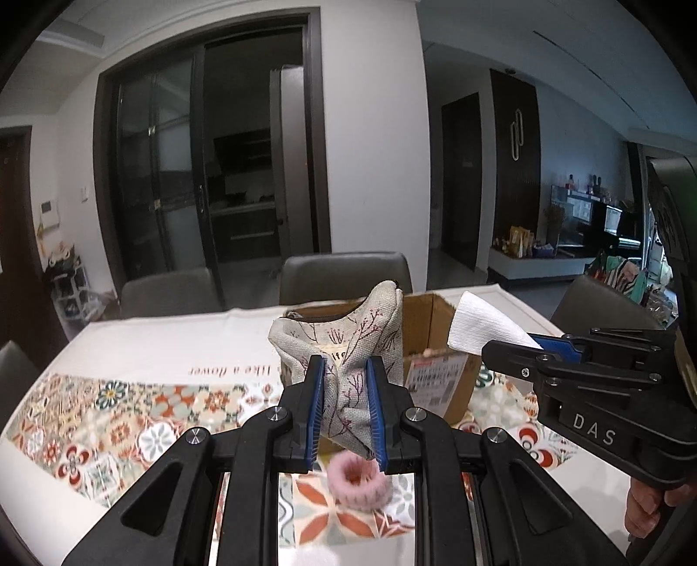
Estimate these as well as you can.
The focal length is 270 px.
Prompt: For my depth test, please say which of point (393,167) and point (444,406) is the farther object. Tell me briefly.
Response: Point (393,167), I'd say.

Prompt: What's the camera depth reading for point (329,373)? Tell me briefly.
Response: I'd estimate 0.4 ft.

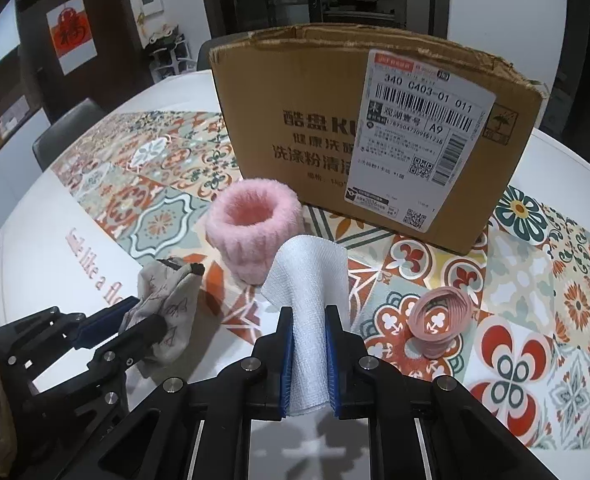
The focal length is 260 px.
Prompt: For my depth test, please say which of point (393,343) and point (257,417) is the farther object. Tell me briefly.
Response: Point (393,343), I'd say.

Prompt: What's the camera depth reading for point (403,219)? Tell me briefly.
Response: I'd estimate 0.6 ft.

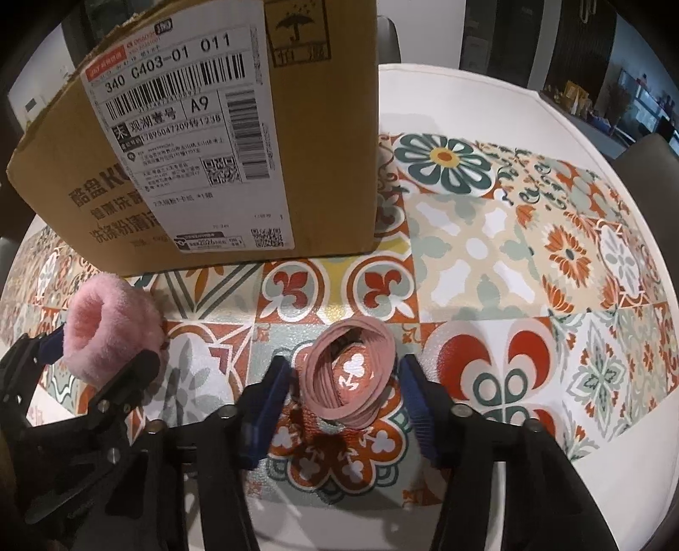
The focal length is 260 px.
Prompt: For my depth test, please say which of point (426,226) and point (474,376) is the farther object. Tell me briefly.
Response: Point (426,226), I'd say.

Prompt: What's the camera depth reading for point (331,376)? Tell me briefly.
Response: I'd estimate 0.4 ft.

